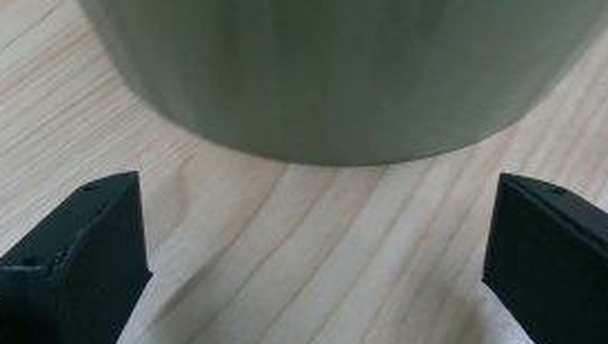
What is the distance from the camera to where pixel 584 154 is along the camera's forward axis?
5.14 inches

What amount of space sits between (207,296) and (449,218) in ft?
0.201

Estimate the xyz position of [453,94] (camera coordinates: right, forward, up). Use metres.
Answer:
(0.033, 0.111, 0.017)

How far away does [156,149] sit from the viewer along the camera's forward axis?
5.15 inches

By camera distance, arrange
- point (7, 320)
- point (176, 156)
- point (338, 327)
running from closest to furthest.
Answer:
point (7, 320) < point (338, 327) < point (176, 156)

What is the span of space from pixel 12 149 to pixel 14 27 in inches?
2.09

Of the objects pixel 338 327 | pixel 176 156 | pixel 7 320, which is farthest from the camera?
pixel 176 156

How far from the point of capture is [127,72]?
0.134m

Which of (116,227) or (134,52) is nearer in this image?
(116,227)

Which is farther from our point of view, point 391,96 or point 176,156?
point 176,156

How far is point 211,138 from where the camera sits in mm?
131

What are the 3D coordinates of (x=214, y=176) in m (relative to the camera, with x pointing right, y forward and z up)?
(-0.024, 0.126, -0.001)

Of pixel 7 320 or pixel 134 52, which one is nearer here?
pixel 7 320

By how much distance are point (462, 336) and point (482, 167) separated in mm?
45

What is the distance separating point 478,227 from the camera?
0.389ft

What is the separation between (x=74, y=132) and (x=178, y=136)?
30 millimetres

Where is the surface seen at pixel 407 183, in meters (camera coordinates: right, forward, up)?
(0.026, 0.125, -0.003)

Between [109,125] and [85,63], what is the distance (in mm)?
28

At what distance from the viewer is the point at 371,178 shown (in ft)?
0.413

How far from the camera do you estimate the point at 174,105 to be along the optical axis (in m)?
0.128

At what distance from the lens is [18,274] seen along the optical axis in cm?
6.0

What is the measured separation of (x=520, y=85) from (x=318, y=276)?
0.218ft

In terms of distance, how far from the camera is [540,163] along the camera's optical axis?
0.423 ft
